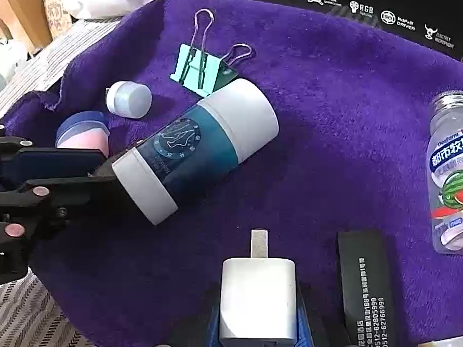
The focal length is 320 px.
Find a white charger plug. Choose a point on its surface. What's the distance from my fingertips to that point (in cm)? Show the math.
Where the fingertips would meet: at (262, 299), depth ≈ 12.9 cm
White charger plug: at (256, 283), depth ≈ 10.3 cm
Forward = object depth − fingertip depth = 10.3 − 12.9 = -2.6 cm
Right of the fingertips ≈ -0.2 cm
Down from the fingertips ≈ -1.3 cm
Distance = √(forward² + right² + down²) = √((-2.6)² + (-0.2)² + (-1.3)²) = 2.9 cm
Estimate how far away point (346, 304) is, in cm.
11.1
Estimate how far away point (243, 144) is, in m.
0.137
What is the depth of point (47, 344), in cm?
12.8
